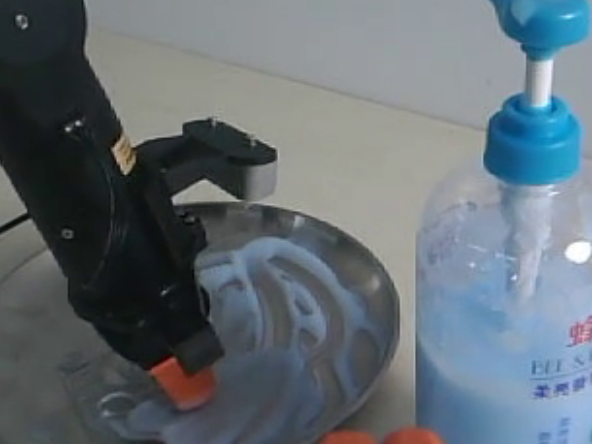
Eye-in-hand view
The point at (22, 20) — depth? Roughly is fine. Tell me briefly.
The depth of the point at (22, 20) is 40 cm.
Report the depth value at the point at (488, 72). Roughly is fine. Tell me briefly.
From where the picture was taken, the point at (488, 72) is about 77 cm away.
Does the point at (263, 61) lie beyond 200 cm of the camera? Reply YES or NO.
NO.
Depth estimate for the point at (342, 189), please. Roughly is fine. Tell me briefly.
The point at (342, 189) lies at roughly 74 cm from the camera.
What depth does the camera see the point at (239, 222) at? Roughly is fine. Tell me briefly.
The point at (239, 222) appears at a camera distance of 69 cm.
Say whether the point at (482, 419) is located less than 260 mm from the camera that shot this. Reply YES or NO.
NO.
